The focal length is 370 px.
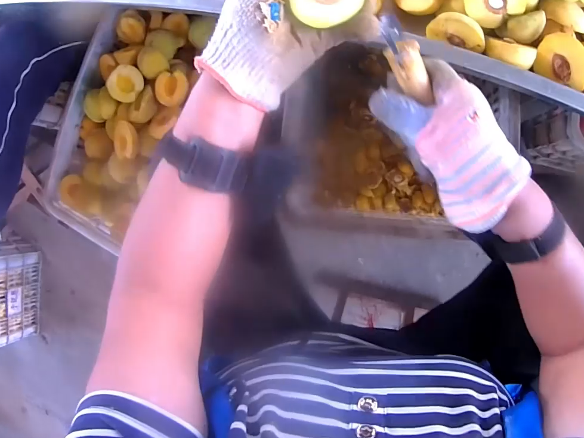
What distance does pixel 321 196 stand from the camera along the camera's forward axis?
2.425ft

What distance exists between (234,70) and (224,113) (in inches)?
1.37

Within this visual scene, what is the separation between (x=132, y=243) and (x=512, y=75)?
40.2cm

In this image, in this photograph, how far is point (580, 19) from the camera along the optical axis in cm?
28.3

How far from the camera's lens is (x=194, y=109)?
10.68 inches

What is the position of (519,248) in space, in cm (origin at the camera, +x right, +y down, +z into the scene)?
(17.9, 2.9, 25.1)

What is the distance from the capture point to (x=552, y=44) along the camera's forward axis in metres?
0.291

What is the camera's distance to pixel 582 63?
0.279m

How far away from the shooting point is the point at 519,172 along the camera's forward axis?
0.752 feet

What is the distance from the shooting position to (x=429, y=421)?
0.226 meters

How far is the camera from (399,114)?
0.246m

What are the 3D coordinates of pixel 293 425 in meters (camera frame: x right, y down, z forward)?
(-0.001, 0.145, 0.227)

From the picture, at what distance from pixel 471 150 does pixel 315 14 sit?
0.163 m

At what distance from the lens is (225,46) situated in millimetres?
244

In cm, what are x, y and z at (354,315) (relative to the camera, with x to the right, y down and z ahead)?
(12.9, 20.6, 75.0)
